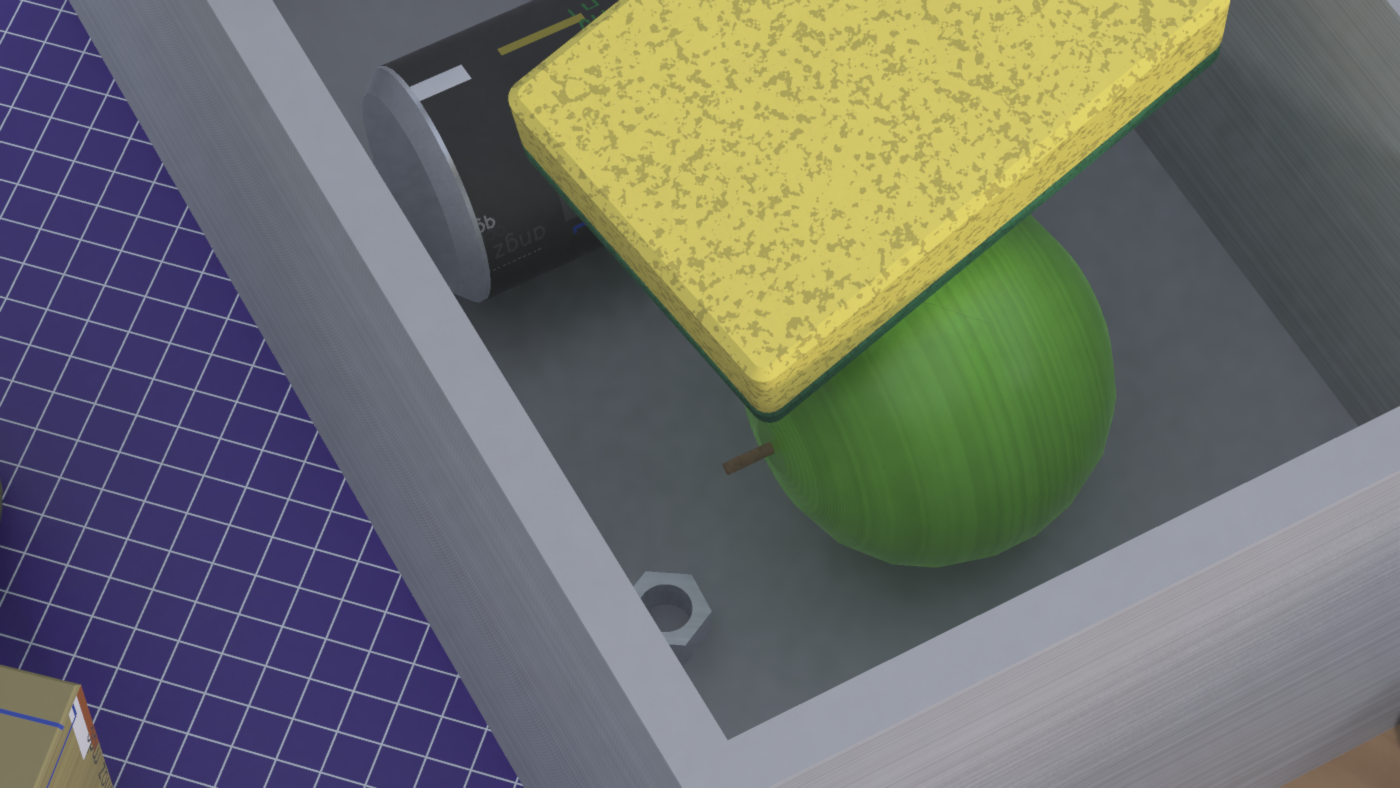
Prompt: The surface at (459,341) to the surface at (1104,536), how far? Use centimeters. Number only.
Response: 17.3

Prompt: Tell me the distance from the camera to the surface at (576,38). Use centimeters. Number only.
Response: 66.3

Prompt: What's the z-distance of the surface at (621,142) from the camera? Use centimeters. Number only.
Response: 65.6

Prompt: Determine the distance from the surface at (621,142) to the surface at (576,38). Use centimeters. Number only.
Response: 2.3

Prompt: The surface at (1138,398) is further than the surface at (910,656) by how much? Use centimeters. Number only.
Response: 16.3

